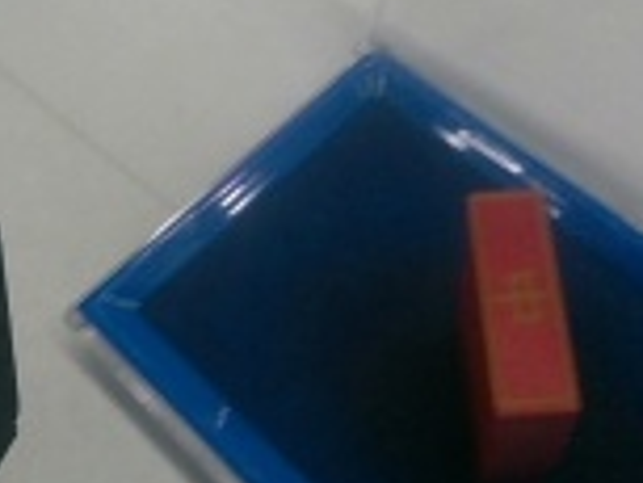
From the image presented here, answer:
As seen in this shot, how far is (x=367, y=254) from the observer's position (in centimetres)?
17.1

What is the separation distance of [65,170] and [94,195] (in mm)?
11

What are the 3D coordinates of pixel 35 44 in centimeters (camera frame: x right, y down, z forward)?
(-7.1, -4.9, 22.5)

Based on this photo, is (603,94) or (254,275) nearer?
(254,275)

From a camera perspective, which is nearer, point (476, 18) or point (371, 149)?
point (371, 149)

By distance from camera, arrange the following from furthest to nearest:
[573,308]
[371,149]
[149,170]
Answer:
1. [149,170]
2. [371,149]
3. [573,308]

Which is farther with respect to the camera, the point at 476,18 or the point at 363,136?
the point at 476,18

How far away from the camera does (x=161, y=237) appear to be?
0.176 metres

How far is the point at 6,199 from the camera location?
20.3 centimetres

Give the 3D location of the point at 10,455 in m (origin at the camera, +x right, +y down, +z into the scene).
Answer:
(-0.059, 0.041, 0.175)

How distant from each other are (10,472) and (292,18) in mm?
121

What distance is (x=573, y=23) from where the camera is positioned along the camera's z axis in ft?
0.697

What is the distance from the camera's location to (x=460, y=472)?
15.1cm

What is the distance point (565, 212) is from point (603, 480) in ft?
0.163

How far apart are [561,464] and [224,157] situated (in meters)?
0.098

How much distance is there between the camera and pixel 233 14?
22.4 cm

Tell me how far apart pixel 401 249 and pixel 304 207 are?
0.021 meters

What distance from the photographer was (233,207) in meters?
0.178

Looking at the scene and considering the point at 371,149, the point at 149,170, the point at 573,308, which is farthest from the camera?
the point at 149,170

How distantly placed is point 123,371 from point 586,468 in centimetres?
8.2

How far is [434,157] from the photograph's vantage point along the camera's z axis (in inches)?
7.10

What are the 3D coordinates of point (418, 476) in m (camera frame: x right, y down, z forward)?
(0.016, 0.039, 0.151)

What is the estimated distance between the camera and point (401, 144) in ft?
0.599
